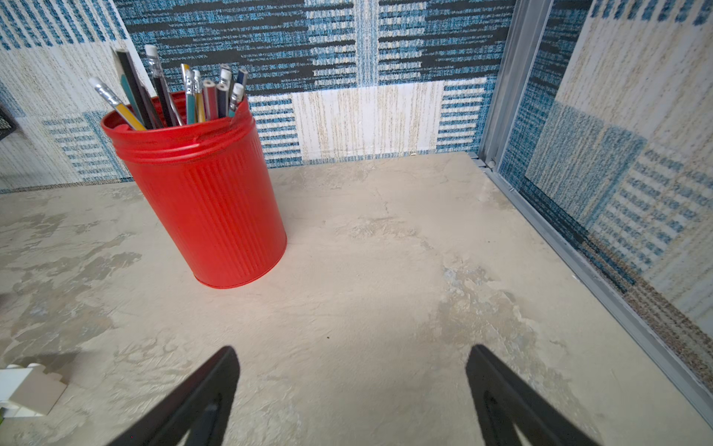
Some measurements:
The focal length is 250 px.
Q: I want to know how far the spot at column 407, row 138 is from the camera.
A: 18.3 in
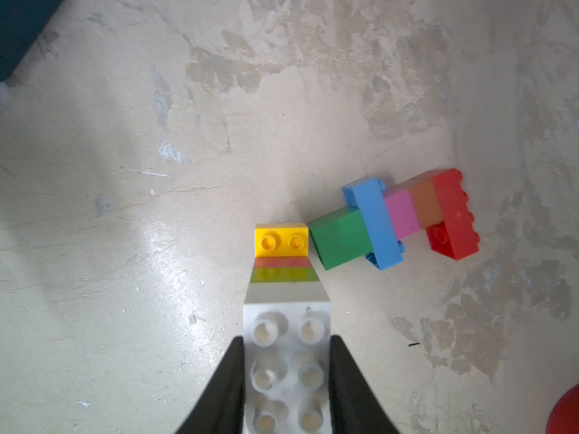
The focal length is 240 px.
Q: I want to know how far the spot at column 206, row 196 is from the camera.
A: 7.3 in
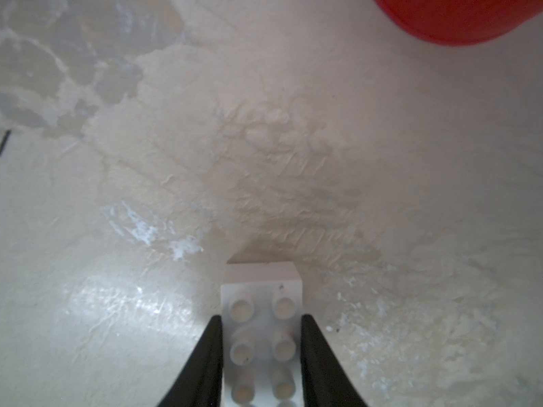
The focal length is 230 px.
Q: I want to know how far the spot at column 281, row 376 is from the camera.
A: 3.4 in
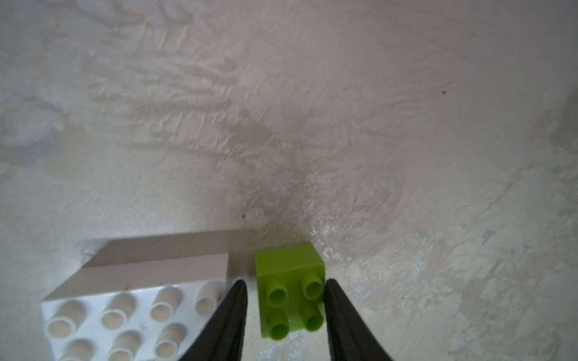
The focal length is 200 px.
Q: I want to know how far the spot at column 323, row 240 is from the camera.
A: 4.6 in
